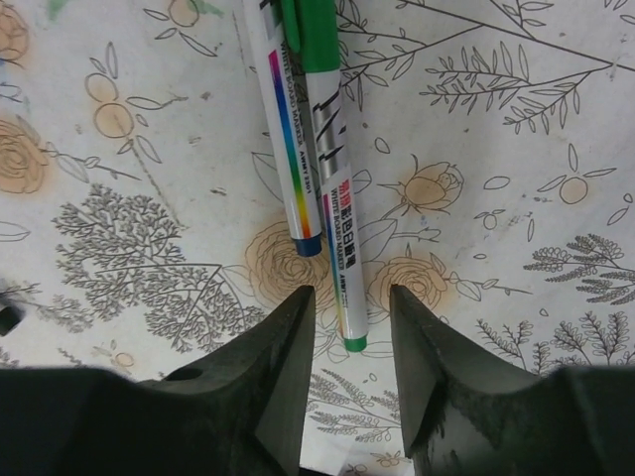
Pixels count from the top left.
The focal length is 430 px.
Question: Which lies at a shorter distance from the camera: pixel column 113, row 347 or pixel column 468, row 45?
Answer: pixel column 468, row 45

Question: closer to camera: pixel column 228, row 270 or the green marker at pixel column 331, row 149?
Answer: the green marker at pixel column 331, row 149

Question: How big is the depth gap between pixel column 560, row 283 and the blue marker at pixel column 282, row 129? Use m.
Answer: 0.021 meters

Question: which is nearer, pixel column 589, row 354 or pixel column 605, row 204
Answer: pixel column 605, row 204

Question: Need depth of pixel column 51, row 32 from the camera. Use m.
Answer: 0.134 meters

